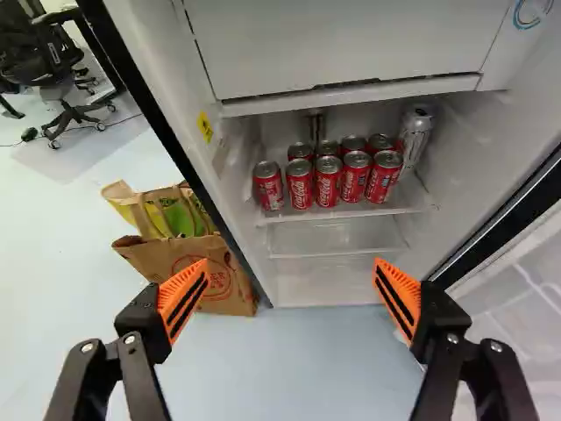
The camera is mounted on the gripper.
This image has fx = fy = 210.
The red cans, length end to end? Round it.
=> 0.11 meters
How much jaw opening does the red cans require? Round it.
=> 0.05 meters
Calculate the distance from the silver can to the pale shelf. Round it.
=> 0.20 meters
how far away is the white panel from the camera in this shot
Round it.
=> 0.23 meters
